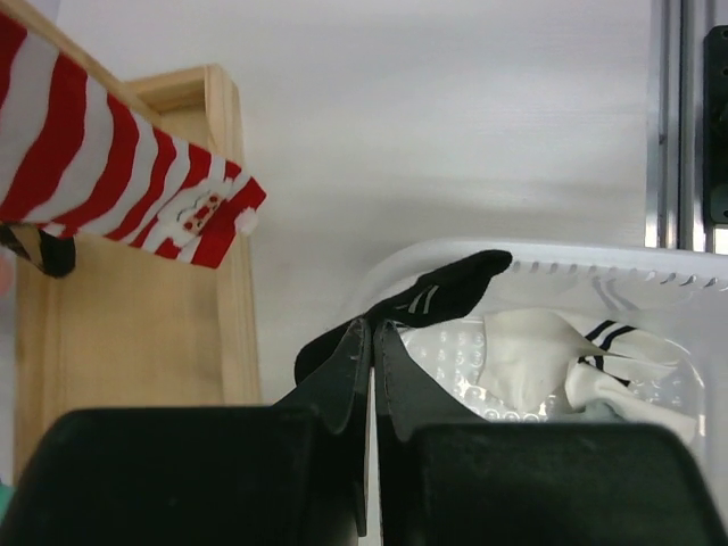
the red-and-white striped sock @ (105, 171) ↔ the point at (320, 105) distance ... 31.3 centimetres
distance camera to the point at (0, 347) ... 48.9 centimetres
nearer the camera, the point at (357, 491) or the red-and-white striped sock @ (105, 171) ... the point at (357, 491)
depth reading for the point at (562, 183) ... 44.0 centimetres
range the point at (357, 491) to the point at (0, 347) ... 59.3 centimetres
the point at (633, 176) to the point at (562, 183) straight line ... 6.7 centimetres
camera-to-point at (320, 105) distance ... 49.0 centimetres
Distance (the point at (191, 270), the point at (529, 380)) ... 36.2 centimetres
